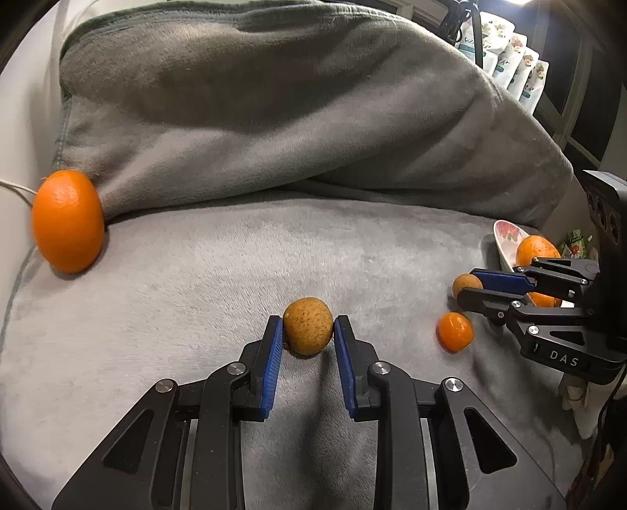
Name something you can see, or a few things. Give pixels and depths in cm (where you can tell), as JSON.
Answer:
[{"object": "grey blanket", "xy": [234, 274], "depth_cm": 15.0}, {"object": "bright orange", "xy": [67, 220]}, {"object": "brown speckled fruit", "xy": [308, 330], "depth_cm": 11.5}]

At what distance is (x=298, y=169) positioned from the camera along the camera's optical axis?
0.617 feet

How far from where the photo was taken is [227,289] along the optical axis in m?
0.142

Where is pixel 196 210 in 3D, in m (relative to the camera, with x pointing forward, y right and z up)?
(0.181, -0.093, 0.041)

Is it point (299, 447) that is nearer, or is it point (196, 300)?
point (299, 447)

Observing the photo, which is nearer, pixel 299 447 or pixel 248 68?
pixel 299 447

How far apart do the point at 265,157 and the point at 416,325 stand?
169mm

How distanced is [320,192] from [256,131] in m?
0.091

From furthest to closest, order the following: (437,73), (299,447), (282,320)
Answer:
(437,73) > (282,320) > (299,447)

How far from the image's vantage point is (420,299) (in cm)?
16.7

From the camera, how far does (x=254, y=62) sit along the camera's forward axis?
0.123 metres

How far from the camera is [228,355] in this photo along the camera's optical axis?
11.5 centimetres

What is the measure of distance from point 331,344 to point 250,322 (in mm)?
48

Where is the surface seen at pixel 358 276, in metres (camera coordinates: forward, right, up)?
(0.169, 0.036, -0.012)

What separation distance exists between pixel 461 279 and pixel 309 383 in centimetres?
13.8

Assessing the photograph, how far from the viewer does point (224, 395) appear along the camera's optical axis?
65 mm

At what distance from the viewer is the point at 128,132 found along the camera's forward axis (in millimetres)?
137

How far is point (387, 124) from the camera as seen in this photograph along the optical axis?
174 mm
